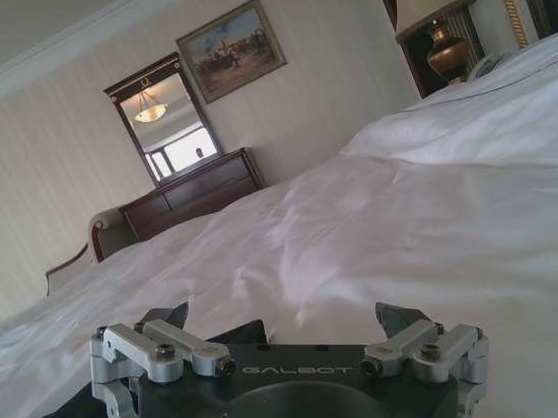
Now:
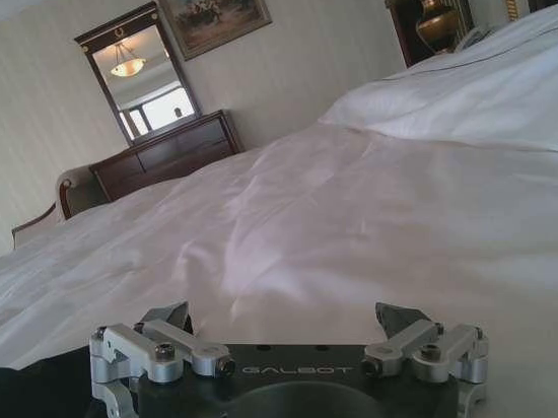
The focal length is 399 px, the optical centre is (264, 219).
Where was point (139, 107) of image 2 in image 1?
[161, 149]
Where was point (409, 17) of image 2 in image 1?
[419, 51]
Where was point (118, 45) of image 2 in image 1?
[142, 93]
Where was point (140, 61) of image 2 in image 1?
[162, 106]
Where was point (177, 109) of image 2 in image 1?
[198, 149]
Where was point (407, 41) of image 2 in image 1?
[419, 72]
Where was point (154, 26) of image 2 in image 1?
[177, 74]
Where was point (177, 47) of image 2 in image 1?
[198, 91]
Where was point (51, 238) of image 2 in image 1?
[94, 276]
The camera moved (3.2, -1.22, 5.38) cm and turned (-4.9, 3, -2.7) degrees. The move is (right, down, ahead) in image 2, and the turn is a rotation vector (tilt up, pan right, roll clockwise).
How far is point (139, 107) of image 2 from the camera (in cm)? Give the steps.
Same point in image 1: (161, 149)
Lens distortion: small
Without the rotation = (161, 149) rotated by (4.9, -3, 2.7) degrees = (140, 106)
Disparity in x = 140 - 139 = 1 px, too small to triangulate
Depth by eye ~ 339.5 cm
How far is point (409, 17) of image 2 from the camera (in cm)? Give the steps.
Same point in image 1: (419, 51)
Lens distortion: small
Without the rotation = (419, 51) rotated by (4.9, -3, 2.7) degrees = (410, 20)
Disparity in y = 20 - 17 = 3 px, too small to triangulate
Depth by eye ~ 307.5 cm
